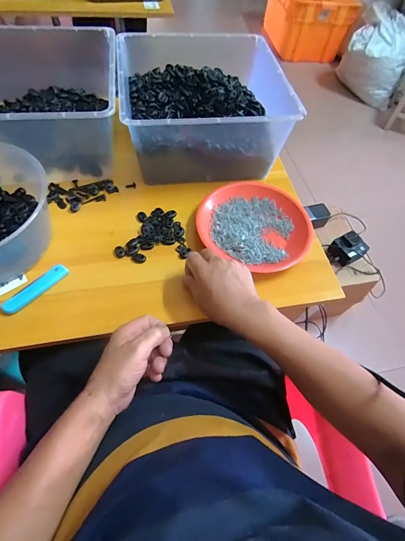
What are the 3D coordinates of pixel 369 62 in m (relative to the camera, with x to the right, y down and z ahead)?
(0.839, -1.042, 1.579)

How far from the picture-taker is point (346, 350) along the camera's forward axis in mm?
1114

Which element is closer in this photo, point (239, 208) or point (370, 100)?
point (239, 208)

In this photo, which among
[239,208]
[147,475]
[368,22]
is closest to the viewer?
[147,475]

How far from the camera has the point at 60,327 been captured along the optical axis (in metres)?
0.444

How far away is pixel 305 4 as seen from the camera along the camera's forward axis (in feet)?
5.735

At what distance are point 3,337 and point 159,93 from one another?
0.526 metres

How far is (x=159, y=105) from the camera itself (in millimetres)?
628

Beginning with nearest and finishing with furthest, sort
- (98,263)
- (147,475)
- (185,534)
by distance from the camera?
1. (185,534)
2. (147,475)
3. (98,263)

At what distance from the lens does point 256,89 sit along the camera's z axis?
64.9 cm

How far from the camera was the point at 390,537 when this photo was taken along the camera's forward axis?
0.241 meters

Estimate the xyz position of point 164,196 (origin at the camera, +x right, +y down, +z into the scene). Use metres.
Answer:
(-0.072, -0.138, 0.583)

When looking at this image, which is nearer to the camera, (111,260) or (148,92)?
(111,260)

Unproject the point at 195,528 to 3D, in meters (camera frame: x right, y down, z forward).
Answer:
(-0.005, 0.193, 0.228)

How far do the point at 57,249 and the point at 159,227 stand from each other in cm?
17.0

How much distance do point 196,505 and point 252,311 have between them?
209 mm

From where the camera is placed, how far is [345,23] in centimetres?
178.4

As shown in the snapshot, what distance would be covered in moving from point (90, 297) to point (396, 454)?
423 millimetres

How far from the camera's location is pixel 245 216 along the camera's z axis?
554 mm

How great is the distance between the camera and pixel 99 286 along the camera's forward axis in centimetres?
47.4

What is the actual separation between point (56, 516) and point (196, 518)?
0.145 m

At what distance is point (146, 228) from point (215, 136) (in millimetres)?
201

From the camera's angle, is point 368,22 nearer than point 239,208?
No
